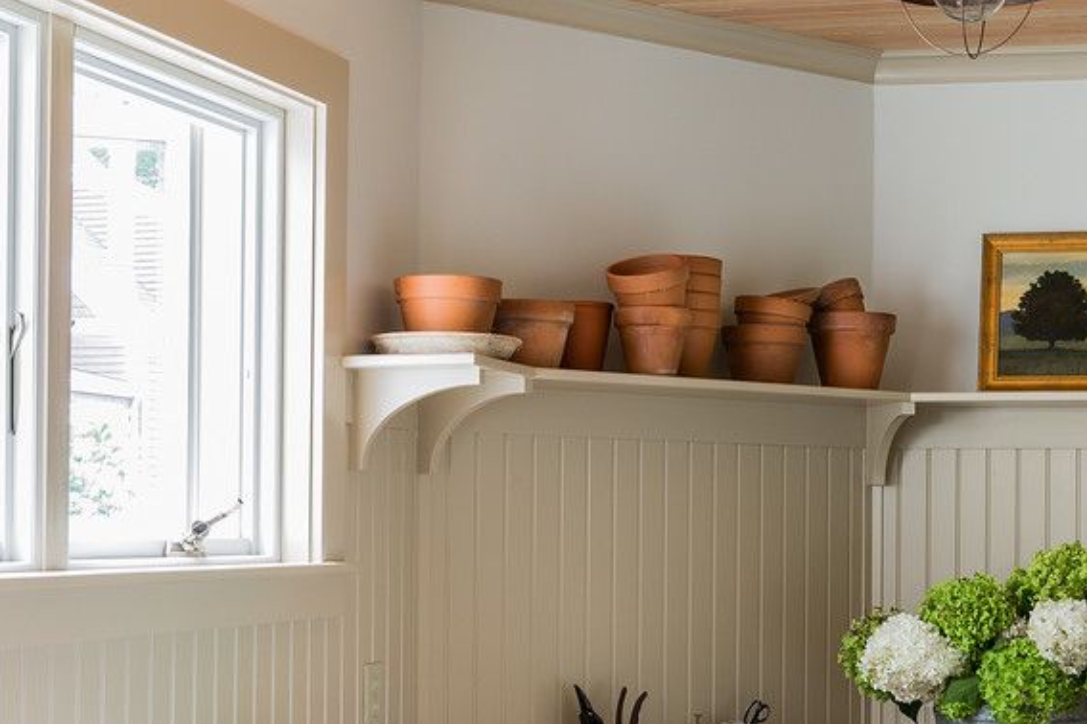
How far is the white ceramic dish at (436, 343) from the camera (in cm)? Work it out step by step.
Opposite edges: (370, 341), (520, 347)
Real size: about 24.3 cm
Size in the image = sqrt((520 - 370)^2 + (347 - 341)^2) = 150 px
Focal length: about 1840 px
Distance from the camera = focal length * real size / size in the image = 1840 * 24.3 / 150 = 298.1 cm
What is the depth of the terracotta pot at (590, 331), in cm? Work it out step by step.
Opposite edges: (595, 299), (582, 370)
Real size: about 13.2 cm
Size in the image = sqrt((595 - 582)^2 + (370 - 299)^2) = 72 px
Distance from the camera = focal length * real size / size in the image = 1840 * 13.2 / 72 = 337.3 cm
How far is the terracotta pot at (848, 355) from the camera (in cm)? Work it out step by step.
Opposite edges: (811, 332), (894, 332)
Real size: about 16.6 cm
Size in the image = 894 - 811 = 83 px
Distance from the camera = focal length * real size / size in the image = 1840 * 16.6 / 83 = 368.0 cm
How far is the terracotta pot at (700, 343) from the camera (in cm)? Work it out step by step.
Opposite edges: (706, 310), (696, 377)
Real size: about 13.0 cm
Size in the image = sqrt((706 - 696)^2 + (377 - 310)^2) = 68 px
Distance from the camera = focal length * real size / size in the image = 1840 * 13.0 / 68 = 351.8 cm
